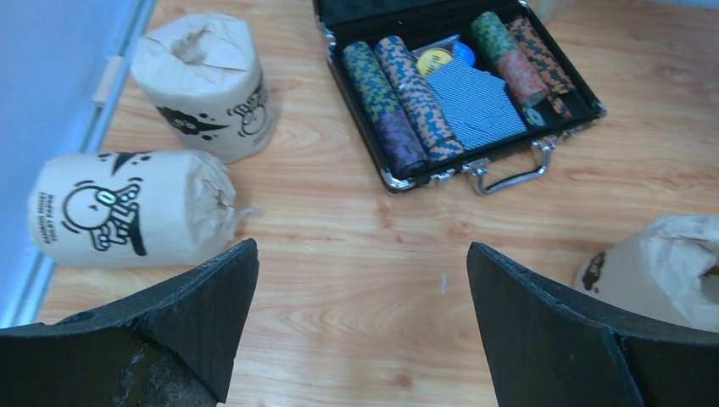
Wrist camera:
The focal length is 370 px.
Prompt: I'm aiming for the tan paper roll located at (130, 209): left or right from here? Format: JSON
Response: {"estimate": "left"}

Prompt: How far does the black case located at (353, 20) sit to either side of the jaws (centimeters)? Format: JSON Count right as positive.
Response: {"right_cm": -1.6}

Prompt: Going 4 centimetres along the direction the fingers point: short of the tan paper roll located at (130, 209) still? Format: JSON
Response: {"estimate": true}

